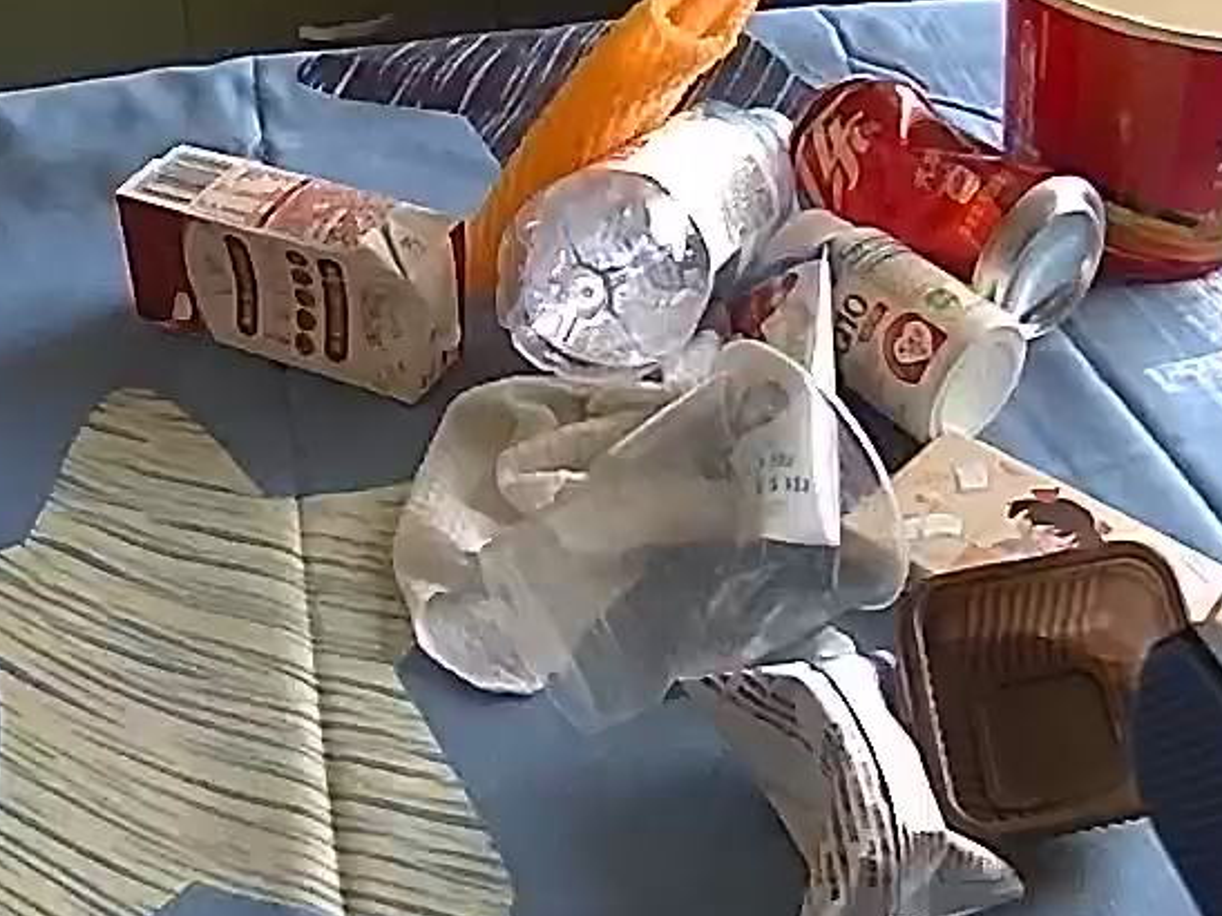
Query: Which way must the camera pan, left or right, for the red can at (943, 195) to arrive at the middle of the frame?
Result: right
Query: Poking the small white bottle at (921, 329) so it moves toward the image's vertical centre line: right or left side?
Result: right
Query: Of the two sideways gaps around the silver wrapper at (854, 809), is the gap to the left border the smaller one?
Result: no
